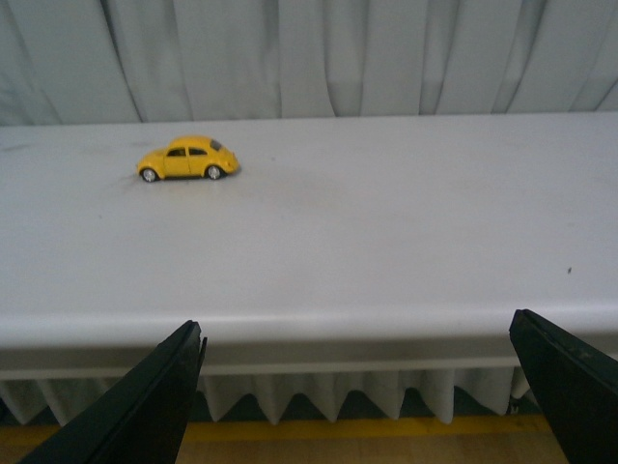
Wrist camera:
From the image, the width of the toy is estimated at 49 millimeters.
